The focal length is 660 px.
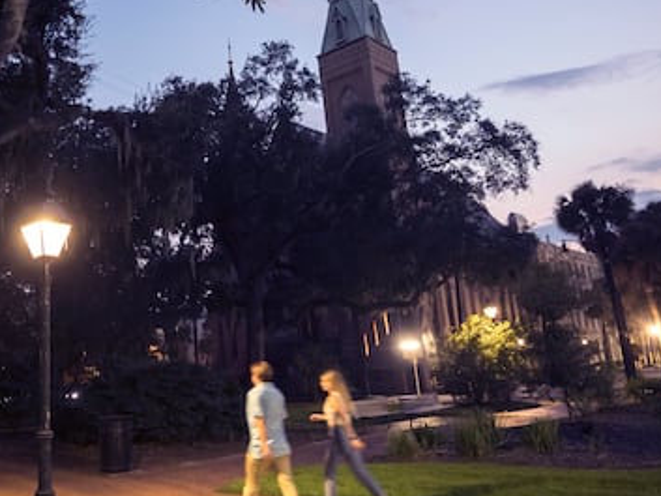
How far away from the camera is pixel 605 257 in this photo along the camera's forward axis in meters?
38.9

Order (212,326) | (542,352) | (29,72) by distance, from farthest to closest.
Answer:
(212,326)
(542,352)
(29,72)

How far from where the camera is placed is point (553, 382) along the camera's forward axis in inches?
844

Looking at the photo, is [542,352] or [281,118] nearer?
[542,352]

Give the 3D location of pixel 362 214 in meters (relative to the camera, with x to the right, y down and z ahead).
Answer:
(1.36, -1.48, 29.01)

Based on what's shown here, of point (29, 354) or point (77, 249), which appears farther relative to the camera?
point (29, 354)

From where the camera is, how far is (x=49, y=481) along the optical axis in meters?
7.59

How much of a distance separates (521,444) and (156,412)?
9.02 metres

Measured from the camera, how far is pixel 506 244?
31.6 m

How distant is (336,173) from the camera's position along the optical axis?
93.2 feet

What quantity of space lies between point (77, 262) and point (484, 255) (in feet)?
58.7

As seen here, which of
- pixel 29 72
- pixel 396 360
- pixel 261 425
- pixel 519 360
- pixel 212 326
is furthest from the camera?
pixel 212 326

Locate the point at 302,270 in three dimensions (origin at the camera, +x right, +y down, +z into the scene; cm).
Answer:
(-140, 108, 3234)

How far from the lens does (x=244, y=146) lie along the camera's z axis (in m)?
26.8

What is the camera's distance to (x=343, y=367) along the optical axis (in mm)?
42846

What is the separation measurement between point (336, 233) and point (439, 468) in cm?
1820

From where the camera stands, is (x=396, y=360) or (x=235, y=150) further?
(x=396, y=360)

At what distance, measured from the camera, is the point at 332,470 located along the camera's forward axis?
8.47 metres

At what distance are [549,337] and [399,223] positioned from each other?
10.8m

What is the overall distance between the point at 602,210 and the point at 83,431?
104ft

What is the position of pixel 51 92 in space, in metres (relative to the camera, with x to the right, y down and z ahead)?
(-7.33, -4.08, 16.85)

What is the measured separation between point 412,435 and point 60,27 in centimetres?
1414

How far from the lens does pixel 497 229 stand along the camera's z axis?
3321 centimetres
